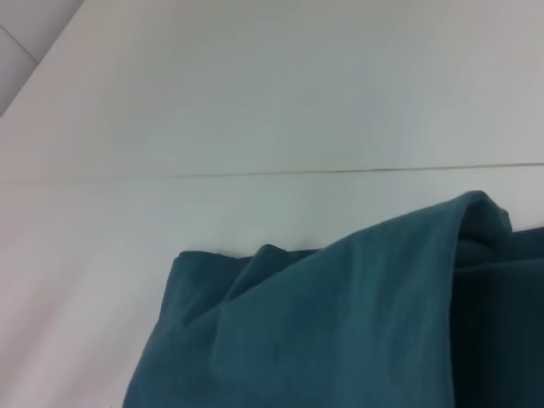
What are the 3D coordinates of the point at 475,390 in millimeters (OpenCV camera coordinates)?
(94, 87, 241)

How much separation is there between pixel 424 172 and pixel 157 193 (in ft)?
0.78

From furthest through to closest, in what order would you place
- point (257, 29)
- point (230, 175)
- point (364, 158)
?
1. point (257, 29)
2. point (230, 175)
3. point (364, 158)

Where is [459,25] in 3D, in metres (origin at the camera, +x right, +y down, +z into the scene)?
(0.151, -0.145, 0.421)

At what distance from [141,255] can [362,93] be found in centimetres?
22.4

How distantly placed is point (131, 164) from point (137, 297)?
0.538ft

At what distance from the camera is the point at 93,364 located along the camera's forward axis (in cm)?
37.8

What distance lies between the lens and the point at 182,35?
24.91 inches

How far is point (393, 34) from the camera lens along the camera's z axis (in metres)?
0.45

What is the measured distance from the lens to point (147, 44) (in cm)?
66.2

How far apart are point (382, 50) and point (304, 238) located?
0.627 ft

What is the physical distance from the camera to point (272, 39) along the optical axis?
1.755 ft

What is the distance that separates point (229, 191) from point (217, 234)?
0.139 ft

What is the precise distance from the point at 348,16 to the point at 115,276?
1.052 feet

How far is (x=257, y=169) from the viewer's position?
1.394 ft

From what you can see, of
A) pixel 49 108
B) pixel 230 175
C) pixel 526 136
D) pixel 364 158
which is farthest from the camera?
pixel 49 108

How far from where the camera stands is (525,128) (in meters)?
0.33

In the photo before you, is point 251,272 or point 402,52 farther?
point 402,52

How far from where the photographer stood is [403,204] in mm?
339

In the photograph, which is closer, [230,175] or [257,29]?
[230,175]

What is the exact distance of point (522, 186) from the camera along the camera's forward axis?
30.9 centimetres

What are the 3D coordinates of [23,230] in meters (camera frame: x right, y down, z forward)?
(-0.252, 0.027, 0.531)

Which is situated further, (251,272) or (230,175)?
(230,175)
